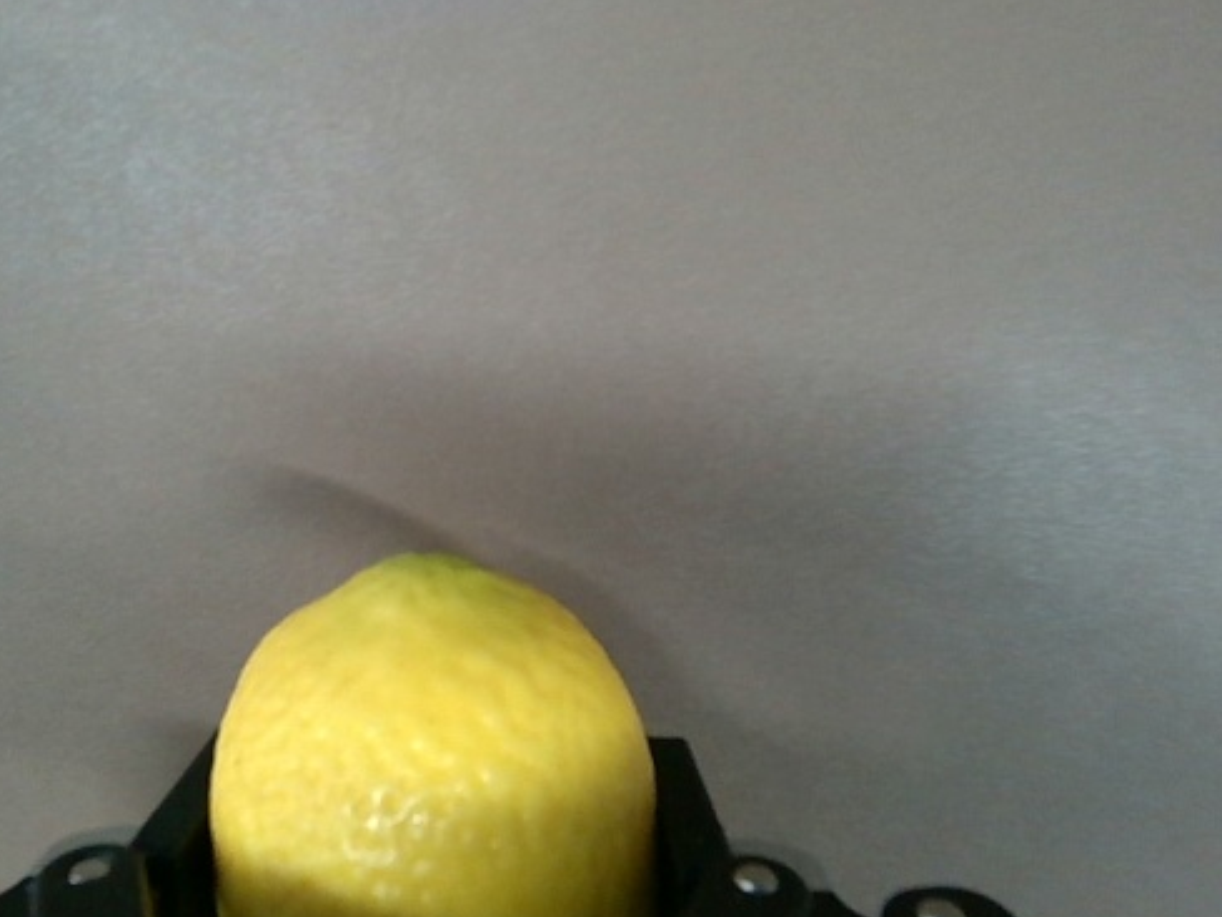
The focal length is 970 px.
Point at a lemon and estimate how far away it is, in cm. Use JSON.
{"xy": [434, 785], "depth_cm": 11.5}
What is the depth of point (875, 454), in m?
0.168
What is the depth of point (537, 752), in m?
0.120
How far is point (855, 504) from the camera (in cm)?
16.9
